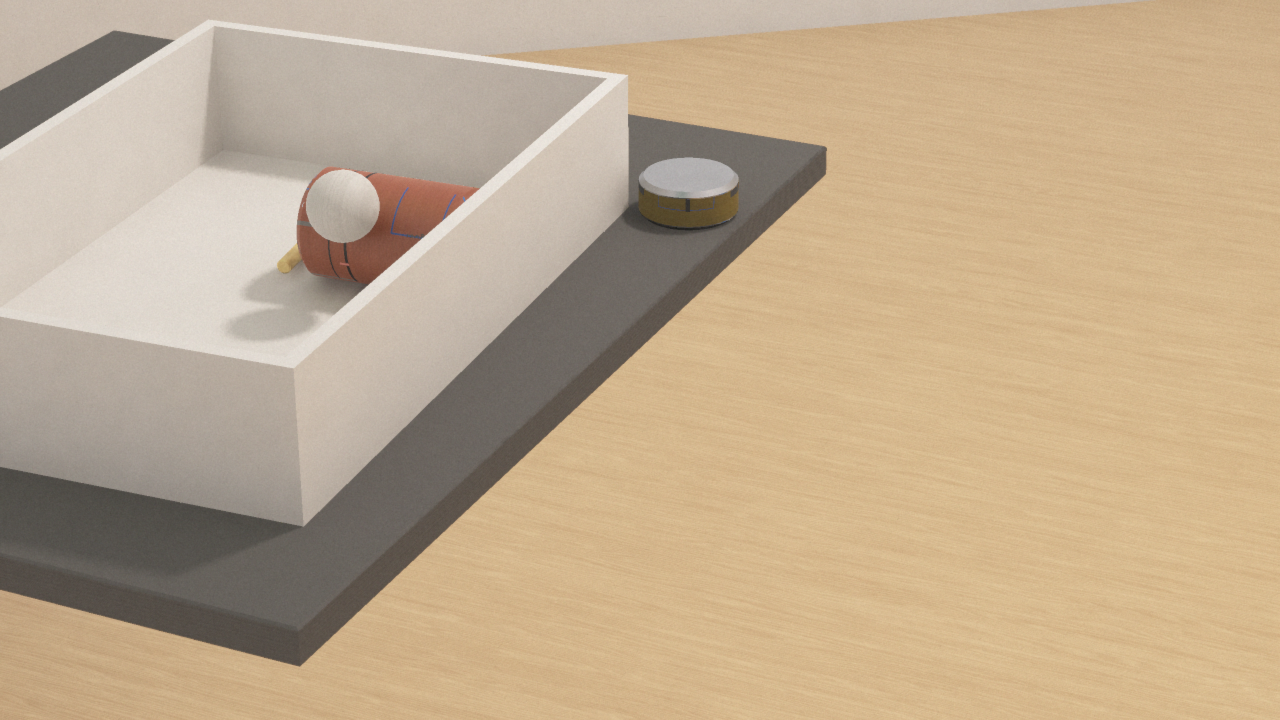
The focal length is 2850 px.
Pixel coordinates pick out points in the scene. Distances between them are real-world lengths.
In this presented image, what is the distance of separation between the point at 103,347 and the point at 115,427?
0.199 feet

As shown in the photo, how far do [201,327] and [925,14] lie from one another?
3403 mm

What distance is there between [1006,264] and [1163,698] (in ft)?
4.059

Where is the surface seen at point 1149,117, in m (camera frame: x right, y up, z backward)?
(0.890, 0.424, -4.973)

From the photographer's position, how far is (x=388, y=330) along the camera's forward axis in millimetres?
2019

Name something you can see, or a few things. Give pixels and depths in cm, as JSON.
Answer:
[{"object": "can", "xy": [688, 193], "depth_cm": 238.0}]

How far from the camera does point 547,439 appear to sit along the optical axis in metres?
3.887

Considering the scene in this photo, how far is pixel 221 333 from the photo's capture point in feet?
7.252

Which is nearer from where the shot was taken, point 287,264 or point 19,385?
point 19,385

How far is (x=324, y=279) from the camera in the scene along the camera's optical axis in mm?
2301

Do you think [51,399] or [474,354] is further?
[474,354]

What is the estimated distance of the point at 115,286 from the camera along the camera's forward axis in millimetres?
2291

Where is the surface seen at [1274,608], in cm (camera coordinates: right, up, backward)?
(77.5, -30.3, -347.6)

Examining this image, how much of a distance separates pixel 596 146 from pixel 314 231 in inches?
9.95

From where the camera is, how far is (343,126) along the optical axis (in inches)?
98.42

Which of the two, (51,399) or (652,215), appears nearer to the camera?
(51,399)

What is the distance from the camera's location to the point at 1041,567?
356.8cm

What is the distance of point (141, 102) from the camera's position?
241.0cm
